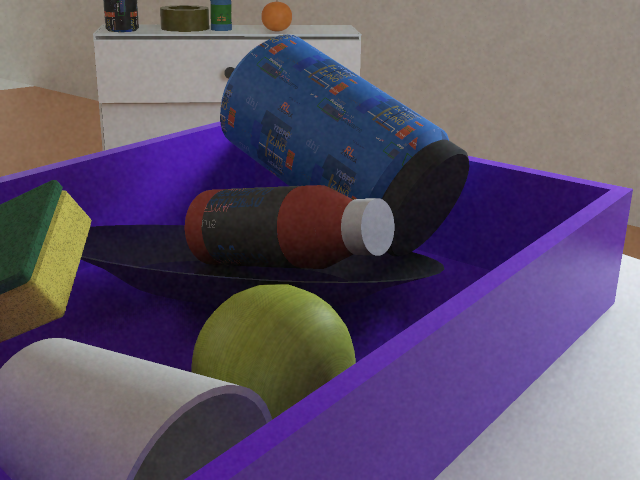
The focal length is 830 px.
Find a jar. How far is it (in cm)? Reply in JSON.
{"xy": [342, 136], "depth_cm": 48.2}
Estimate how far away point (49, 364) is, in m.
0.30
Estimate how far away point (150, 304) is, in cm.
50.2
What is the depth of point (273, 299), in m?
0.35
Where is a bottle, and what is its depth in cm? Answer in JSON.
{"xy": [285, 227], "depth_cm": 44.7}
